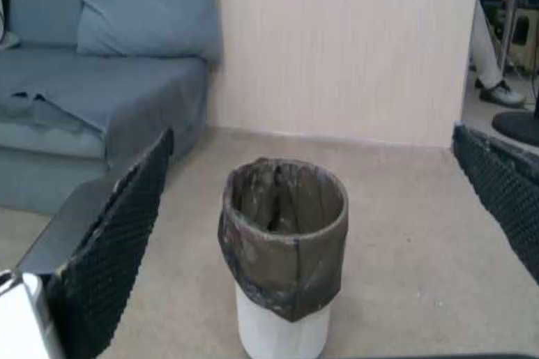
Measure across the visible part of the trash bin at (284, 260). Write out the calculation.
True size ≈ 22.5 cm
Opposite edges: (223, 253), (342, 268)
Size in the image = sqrt((342 - 223)^2 + (268 - 253)^2) = 120 px
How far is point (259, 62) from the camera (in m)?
1.658
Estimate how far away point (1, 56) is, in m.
1.412
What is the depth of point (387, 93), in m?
1.610
